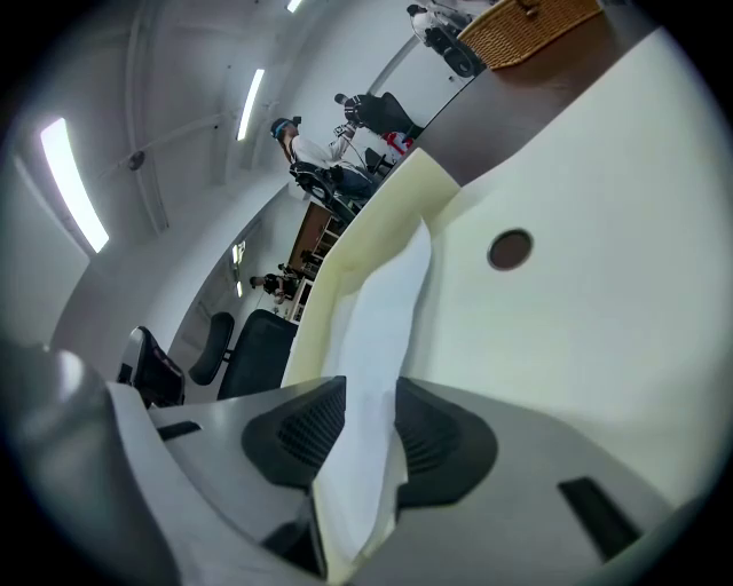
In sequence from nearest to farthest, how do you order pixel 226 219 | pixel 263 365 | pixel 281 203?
pixel 263 365 < pixel 226 219 < pixel 281 203

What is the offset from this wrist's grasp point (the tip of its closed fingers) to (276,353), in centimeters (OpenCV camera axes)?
(-44.7, 23.5, 65.0)

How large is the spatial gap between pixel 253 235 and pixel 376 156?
4.73m

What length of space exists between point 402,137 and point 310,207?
3905mm

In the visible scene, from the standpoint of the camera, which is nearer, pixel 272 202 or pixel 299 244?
pixel 272 202

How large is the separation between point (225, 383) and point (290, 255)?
6298mm

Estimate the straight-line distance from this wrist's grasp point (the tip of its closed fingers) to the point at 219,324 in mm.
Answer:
905

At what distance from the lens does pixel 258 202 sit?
3.08 metres

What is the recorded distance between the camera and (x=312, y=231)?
16.977ft

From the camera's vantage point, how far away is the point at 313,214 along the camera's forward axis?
4681 mm

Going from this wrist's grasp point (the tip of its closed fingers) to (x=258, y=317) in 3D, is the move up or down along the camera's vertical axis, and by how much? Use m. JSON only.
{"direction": "down", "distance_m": 0.069}

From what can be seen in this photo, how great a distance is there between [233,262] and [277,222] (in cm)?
188.4

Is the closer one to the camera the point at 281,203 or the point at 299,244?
the point at 281,203

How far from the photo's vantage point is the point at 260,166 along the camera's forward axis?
3.50 metres

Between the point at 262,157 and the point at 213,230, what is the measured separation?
2536mm

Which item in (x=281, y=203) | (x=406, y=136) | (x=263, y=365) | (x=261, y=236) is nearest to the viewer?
(x=263, y=365)

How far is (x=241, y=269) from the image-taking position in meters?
5.55

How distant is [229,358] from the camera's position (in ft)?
2.15

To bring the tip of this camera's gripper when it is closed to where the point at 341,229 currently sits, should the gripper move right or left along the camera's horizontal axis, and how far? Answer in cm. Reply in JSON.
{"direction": "left", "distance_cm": 84.4}

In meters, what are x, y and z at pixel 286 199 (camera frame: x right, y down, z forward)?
(-2.341, -2.642, 4.237)

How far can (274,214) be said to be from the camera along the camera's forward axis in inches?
183.34

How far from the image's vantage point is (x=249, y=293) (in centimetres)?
602.0

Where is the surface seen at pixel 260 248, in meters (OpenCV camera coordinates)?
(-4.118, -1.685, 5.760)

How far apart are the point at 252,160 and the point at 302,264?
376.4 cm

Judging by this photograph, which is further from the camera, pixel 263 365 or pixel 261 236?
pixel 261 236

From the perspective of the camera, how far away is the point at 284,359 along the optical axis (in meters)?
0.76

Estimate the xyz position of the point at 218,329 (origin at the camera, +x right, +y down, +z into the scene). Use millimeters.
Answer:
(-713, 166, 650)
